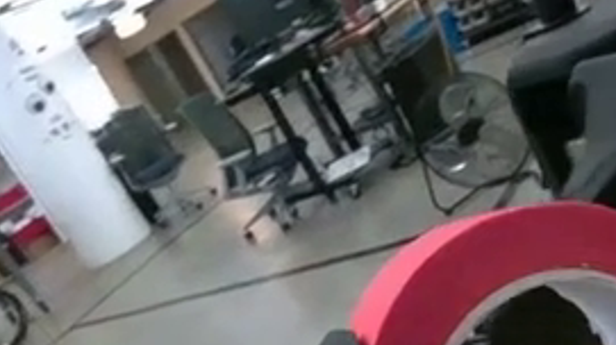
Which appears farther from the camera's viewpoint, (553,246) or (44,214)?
(44,214)

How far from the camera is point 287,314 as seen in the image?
3.228 meters

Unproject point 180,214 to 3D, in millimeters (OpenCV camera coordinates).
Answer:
(-965, 330, 5637)

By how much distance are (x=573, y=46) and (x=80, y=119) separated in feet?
16.425

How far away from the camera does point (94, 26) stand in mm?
5532

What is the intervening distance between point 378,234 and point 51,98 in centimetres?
284.3

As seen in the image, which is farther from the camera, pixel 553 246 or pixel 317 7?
pixel 317 7

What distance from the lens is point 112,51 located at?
218.92 inches

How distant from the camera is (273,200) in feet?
14.684

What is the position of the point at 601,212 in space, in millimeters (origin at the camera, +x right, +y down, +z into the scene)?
(41, 6, 102)

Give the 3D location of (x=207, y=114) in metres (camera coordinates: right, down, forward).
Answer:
(-0.618, -0.350, 4.656)

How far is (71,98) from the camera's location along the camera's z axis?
5.424m

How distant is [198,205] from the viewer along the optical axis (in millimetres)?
5559

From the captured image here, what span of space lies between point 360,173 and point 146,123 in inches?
75.27

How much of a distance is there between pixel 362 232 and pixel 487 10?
1922mm

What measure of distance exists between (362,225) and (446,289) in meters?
3.623

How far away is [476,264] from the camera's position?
0.326 ft

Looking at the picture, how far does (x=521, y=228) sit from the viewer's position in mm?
101

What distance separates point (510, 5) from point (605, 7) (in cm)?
400.6

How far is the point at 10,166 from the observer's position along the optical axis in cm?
521.7
